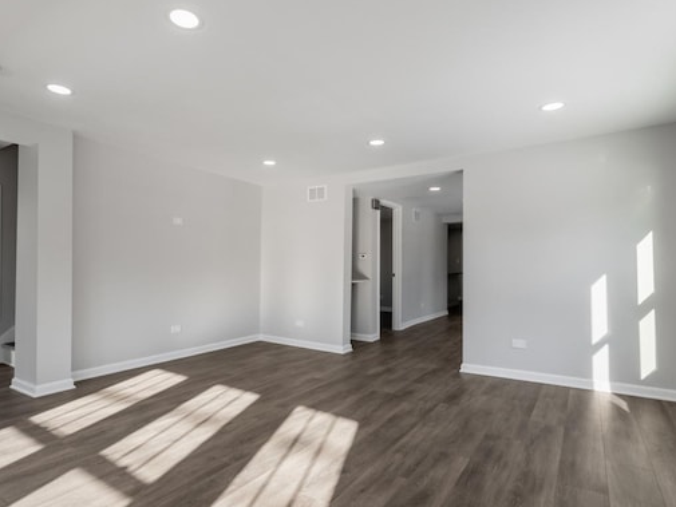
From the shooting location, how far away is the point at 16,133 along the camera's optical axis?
3.44m

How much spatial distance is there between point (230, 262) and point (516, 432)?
4.31 meters

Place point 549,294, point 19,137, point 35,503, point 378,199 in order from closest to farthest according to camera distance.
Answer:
point 35,503 → point 19,137 → point 549,294 → point 378,199

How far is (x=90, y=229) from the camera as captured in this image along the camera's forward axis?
416 centimetres

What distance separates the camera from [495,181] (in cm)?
459

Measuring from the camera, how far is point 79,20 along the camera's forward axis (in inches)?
82.9

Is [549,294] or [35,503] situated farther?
[549,294]

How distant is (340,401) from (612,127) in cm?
363

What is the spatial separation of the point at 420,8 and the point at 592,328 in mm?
3507

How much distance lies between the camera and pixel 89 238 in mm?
4150

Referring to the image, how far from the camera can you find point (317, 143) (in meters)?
4.28

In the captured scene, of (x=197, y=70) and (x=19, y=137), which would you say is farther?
(x=19, y=137)

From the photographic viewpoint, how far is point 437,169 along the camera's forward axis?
495cm

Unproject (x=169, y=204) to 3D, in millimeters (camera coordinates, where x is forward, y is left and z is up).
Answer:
(4990, 2174, 635)

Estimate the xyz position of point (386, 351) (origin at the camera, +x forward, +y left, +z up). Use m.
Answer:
(5.73, -0.69, -1.42)

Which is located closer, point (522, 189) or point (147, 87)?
point (147, 87)

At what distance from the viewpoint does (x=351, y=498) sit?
6.74 feet

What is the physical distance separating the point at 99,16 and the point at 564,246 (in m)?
4.36

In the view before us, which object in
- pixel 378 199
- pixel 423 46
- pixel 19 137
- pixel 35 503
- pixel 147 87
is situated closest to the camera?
pixel 35 503

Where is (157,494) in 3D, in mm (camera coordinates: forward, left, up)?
(2028, 961, -1279)

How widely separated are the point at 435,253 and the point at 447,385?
5.31 meters

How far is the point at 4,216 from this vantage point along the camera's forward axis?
486cm

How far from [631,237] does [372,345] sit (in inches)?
139
